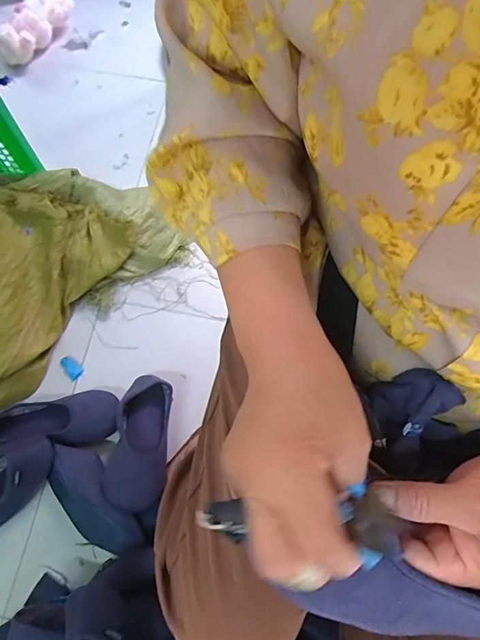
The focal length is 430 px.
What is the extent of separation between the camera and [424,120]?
18.0 cm

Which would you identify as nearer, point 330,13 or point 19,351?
point 330,13

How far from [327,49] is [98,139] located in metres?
1.040

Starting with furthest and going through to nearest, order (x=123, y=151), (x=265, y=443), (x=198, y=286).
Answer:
(x=123, y=151)
(x=198, y=286)
(x=265, y=443)

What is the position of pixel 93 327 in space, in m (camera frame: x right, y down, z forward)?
(-0.307, 0.017, 0.891)

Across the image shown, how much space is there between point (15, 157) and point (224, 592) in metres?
0.935

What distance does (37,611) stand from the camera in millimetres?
600

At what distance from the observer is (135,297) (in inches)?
35.97

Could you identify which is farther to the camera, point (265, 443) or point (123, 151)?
point (123, 151)

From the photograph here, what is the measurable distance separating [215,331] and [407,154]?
28.01 inches

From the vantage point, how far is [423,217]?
203 mm

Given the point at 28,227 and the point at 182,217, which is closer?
the point at 182,217

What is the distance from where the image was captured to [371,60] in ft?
0.583

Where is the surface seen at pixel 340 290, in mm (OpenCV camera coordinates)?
(75, -21, 325)

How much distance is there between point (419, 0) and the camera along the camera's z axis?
0.543ft

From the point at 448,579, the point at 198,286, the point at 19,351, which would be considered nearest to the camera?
the point at 448,579

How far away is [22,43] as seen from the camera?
3.667ft

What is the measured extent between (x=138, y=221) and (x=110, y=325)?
0.746 feet

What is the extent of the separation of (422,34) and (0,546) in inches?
36.11

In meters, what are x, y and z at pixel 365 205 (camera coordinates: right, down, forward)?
(0.062, -0.056, 0.221)

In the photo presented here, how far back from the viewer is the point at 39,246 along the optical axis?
88.1cm

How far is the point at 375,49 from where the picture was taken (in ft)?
0.577

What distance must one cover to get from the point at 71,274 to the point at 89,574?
0.567 metres
